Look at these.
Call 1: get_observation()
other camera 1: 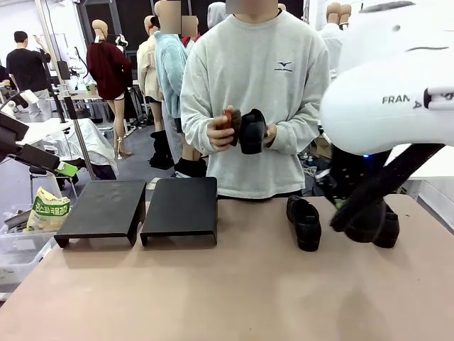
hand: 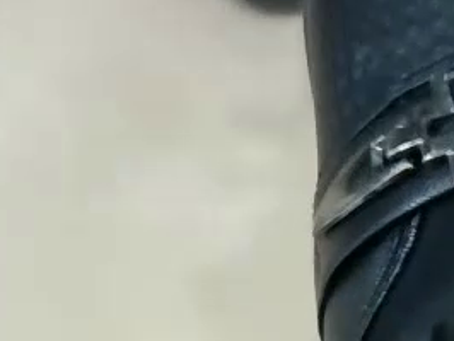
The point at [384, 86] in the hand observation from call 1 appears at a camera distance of 0.111m.
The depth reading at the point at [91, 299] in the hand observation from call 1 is 0.392m.
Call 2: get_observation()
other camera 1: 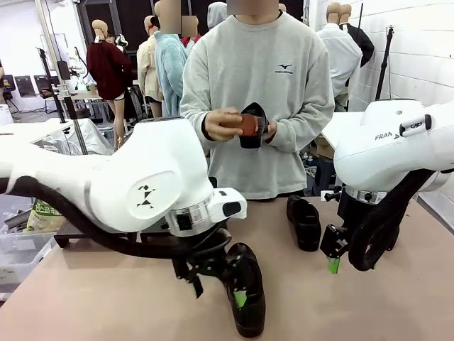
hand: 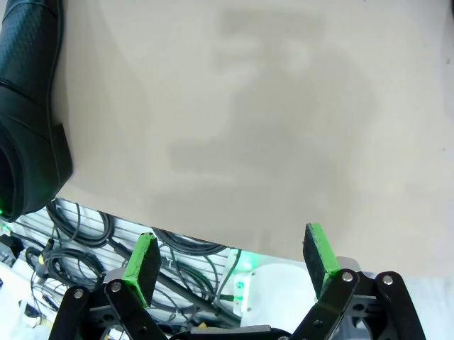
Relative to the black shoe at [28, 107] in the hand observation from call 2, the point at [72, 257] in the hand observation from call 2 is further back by 0.362m.
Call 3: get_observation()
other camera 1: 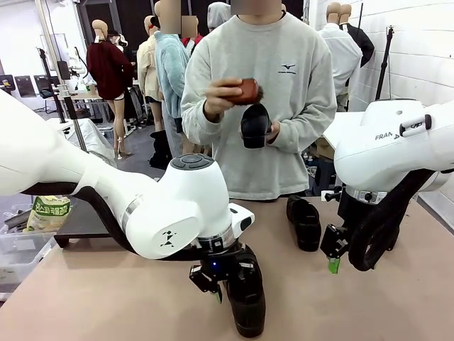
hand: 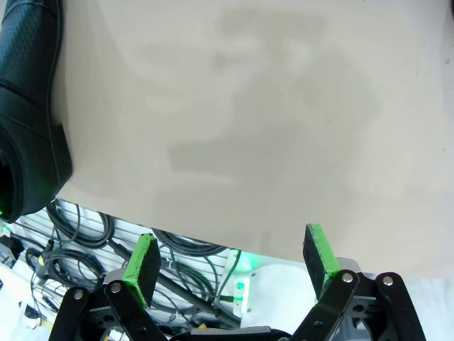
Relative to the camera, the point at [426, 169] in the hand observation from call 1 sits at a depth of 0.097m.
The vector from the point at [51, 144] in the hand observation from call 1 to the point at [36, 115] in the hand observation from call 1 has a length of 0.022m.
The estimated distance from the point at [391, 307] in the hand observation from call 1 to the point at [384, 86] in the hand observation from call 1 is 0.041m.
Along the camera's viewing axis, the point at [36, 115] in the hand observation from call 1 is 0.391m out.
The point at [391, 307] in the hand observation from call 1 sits 0.096m from the camera.
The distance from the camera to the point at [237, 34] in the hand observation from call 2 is 0.178m.
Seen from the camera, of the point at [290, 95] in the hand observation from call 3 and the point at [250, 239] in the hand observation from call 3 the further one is the point at [250, 239] in the hand observation from call 3.
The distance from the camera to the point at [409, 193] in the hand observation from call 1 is 0.097m.
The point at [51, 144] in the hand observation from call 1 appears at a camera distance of 0.390m.
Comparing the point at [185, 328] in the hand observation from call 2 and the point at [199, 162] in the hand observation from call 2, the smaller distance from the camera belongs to the point at [199, 162] in the hand observation from call 2.
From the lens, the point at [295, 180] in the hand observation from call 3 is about 0.234m away.
